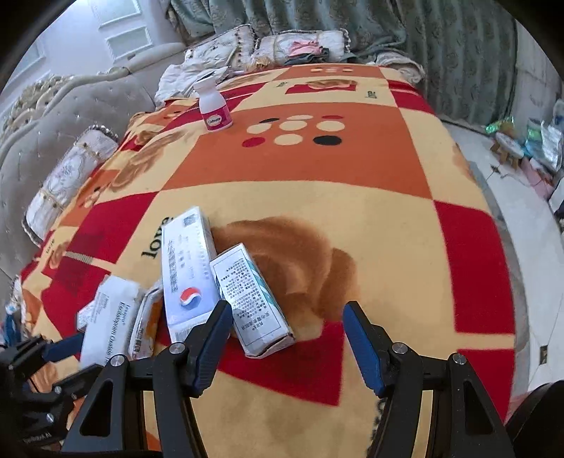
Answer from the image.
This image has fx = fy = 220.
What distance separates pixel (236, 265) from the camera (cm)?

14.0 centimeters.

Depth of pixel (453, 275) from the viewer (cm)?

12.9 centimeters.

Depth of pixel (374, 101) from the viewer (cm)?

31.6 centimeters.

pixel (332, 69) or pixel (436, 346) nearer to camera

Pixel (436, 346).

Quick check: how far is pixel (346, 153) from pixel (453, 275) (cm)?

17.2 centimeters.

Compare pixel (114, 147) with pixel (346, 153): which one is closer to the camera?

Pixel (346, 153).

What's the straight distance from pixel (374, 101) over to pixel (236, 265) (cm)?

39.7 centimeters.

